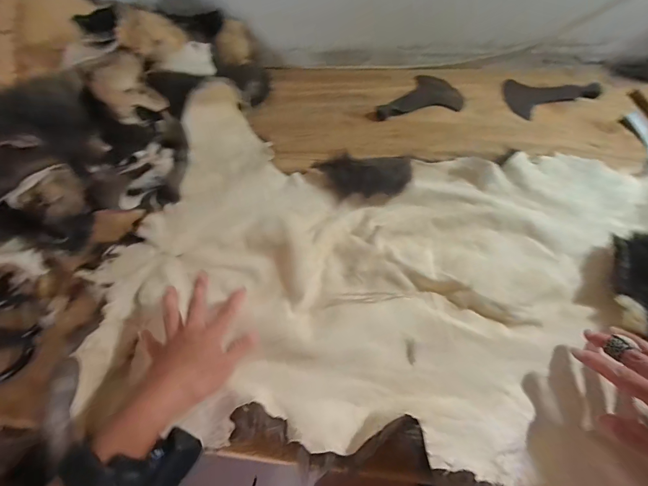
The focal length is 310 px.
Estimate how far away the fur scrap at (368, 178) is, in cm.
46.3
